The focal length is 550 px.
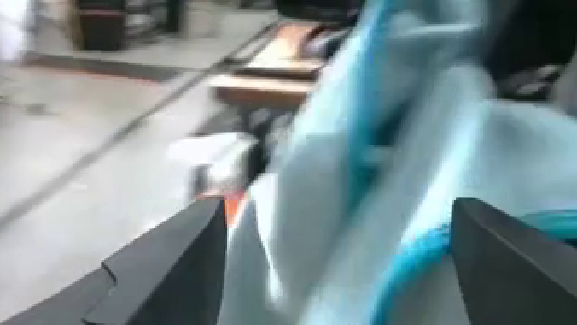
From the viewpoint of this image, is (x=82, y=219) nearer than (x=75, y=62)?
Yes

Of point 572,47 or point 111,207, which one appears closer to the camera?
point 572,47

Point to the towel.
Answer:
(431, 159)

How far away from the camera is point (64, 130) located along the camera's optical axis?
3.644 meters

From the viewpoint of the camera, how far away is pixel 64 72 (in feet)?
16.032

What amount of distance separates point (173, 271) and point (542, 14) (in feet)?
0.560

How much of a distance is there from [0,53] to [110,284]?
5604mm

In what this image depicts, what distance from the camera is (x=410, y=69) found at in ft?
0.516

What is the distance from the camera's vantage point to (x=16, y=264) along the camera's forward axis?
2.284m

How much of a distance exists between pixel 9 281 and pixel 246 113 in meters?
1.210

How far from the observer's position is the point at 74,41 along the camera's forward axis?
5.212 metres

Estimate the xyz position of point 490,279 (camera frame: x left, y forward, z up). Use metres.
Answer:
(-0.033, 0.090, -0.019)

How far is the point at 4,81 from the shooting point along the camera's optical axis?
14.998 ft

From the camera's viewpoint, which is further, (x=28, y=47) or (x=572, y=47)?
(x=28, y=47)

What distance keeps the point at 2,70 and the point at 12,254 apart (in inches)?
119.34

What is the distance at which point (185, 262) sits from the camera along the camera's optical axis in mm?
78

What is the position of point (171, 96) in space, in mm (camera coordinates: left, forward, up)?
(932, 4405, 528)

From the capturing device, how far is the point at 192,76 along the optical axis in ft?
16.165
